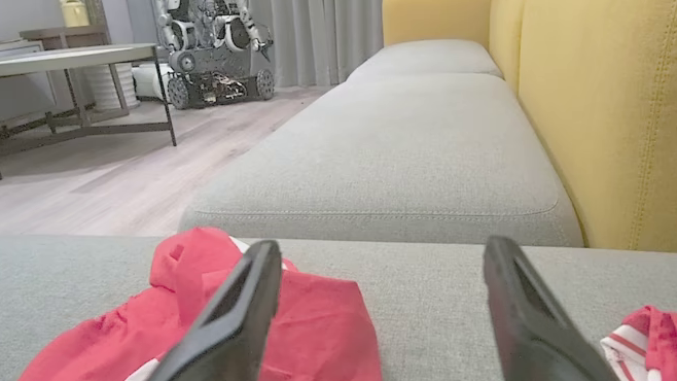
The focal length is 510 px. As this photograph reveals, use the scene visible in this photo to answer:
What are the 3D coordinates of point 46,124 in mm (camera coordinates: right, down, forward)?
(-1652, -373, 3005)

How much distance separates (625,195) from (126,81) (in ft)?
11.554

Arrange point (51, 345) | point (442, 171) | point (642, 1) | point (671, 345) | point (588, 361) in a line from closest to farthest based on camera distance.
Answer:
1. point (588, 361)
2. point (671, 345)
3. point (51, 345)
4. point (642, 1)
5. point (442, 171)

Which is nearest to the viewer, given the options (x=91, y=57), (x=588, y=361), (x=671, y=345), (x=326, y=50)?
(x=588, y=361)

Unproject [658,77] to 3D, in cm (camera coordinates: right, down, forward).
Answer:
(32.2, -11.4, 49.2)

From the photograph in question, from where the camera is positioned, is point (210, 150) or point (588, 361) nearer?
point (588, 361)

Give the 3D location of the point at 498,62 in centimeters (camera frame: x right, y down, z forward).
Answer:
(64.2, -51.4, 202.2)

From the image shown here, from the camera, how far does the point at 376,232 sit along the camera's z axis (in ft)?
2.117

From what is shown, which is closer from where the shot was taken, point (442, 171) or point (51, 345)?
point (51, 345)

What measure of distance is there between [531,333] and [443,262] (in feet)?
1.170

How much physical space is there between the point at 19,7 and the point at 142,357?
11.354 ft

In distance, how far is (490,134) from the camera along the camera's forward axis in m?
0.860

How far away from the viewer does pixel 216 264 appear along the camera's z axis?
27.3 cm

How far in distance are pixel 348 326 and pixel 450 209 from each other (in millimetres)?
404

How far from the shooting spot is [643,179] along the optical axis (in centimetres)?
52.9

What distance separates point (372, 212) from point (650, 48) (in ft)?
1.175

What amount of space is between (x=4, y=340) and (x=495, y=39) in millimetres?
2299

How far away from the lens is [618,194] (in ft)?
1.853

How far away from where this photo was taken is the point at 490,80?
146.5 cm

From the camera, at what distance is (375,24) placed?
147.94 inches

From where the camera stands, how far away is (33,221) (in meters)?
1.688

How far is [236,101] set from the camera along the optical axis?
3.513 metres
